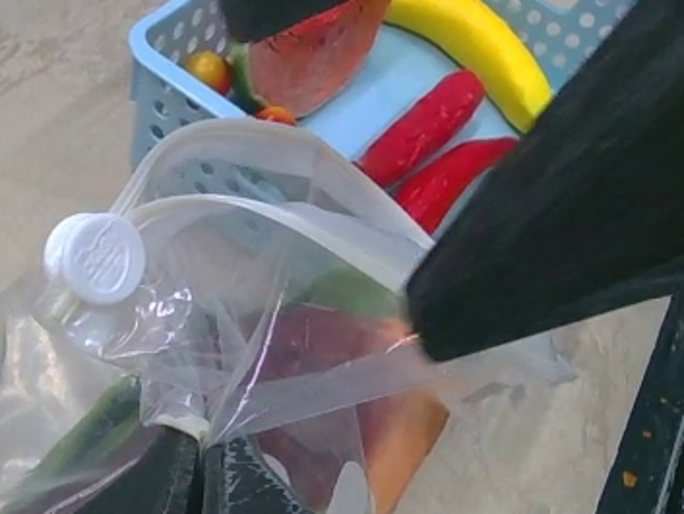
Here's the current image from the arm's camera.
The depth of pixel (572, 270) is 8.4 cm.
The estimated depth of pixel (260, 404) from the camera is 13.2 cm.
Pixel (683, 183) lies at a distance from pixel (460, 2) of about 45.2 cm.
Pixel (107, 14) lies at a distance from pixel (260, 404) of about 37.6 cm.
The camera is separated from pixel (460, 2) by 50.2 cm.
Pixel (107, 14) is at a depth of 44.3 cm.
